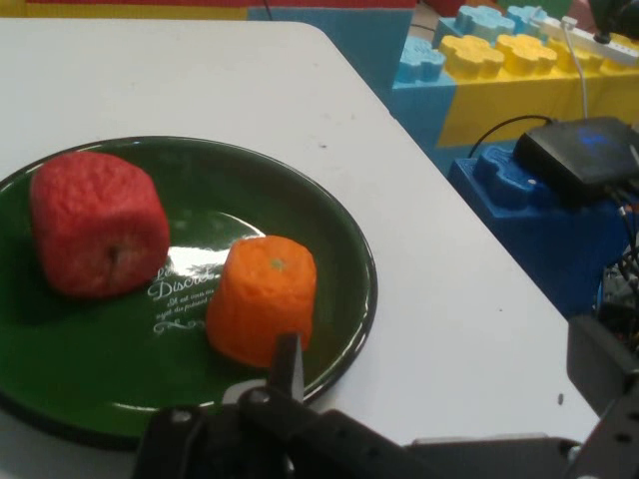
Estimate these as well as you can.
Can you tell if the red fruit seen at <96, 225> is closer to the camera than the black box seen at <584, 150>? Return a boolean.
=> true
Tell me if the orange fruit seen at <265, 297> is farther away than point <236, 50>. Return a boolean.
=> false
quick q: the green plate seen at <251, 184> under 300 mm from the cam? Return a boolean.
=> false
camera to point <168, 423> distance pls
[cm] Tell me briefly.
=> From the lens, point <168, 423> is about 12.0 cm away.
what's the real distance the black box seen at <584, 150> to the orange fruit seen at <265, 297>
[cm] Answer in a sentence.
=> The direct distance between the black box seen at <584, 150> and the orange fruit seen at <265, 297> works out to 79.4 cm.
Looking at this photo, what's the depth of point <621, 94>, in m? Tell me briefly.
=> Along the camera's viewing axis, point <621, 94> is 1.473 m out.
